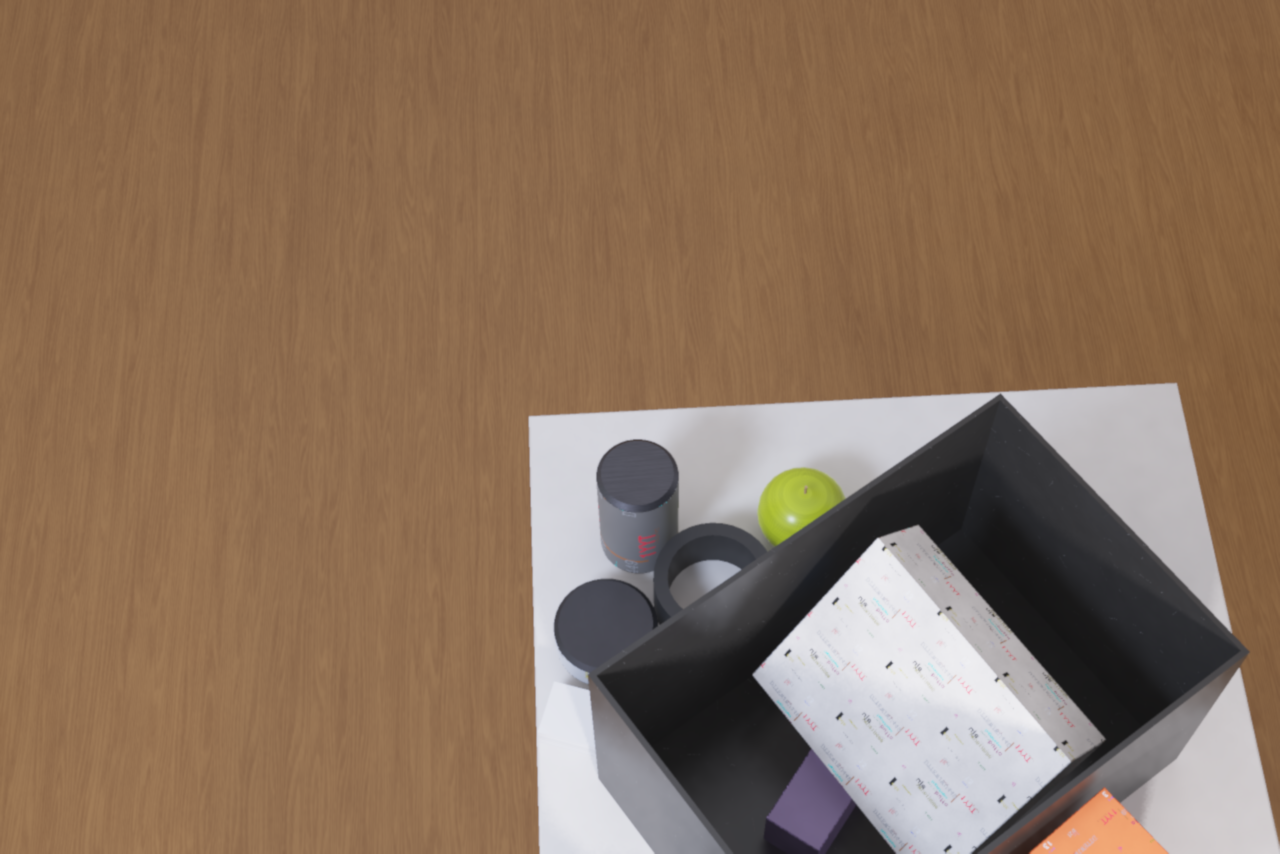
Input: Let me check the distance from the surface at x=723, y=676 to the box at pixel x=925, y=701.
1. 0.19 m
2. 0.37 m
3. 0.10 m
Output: 1.
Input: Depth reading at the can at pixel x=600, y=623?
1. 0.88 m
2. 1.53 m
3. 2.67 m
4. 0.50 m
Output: 2.
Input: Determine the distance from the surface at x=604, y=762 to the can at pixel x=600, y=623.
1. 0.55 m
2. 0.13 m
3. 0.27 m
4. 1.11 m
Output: 2.
